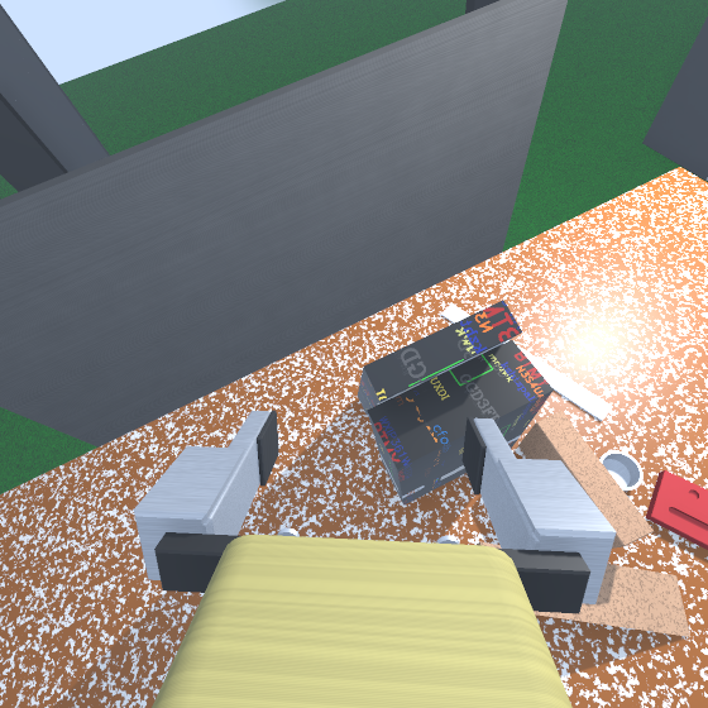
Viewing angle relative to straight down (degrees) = 31
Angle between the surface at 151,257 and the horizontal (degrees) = 90
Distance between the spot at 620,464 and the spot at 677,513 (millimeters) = 61
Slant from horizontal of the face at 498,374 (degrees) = 0
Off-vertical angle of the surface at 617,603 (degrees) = 68
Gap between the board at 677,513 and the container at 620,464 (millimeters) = 19
